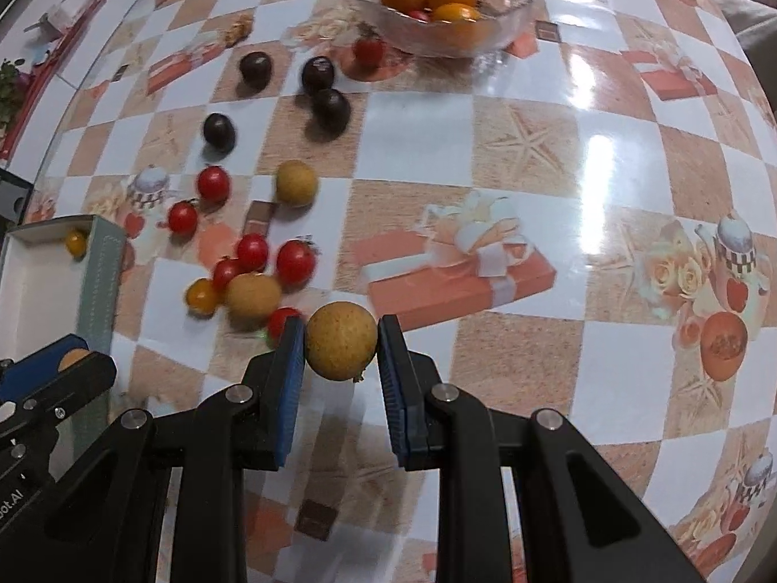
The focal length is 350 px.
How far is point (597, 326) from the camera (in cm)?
13.8
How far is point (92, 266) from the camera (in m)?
0.202
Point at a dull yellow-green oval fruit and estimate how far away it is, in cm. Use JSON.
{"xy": [340, 342], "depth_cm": 10.8}
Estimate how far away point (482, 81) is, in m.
0.195
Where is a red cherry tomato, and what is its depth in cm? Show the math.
Pixel: (295, 262)
Opposite edges: (295, 239), (295, 286)
Size in the image = 286 - 239 = 47 px
Actual size ≈ 2.4 cm
Distance = focal length · actual size / size in the image = 350 · 2.4 / 47 = 17.9 cm
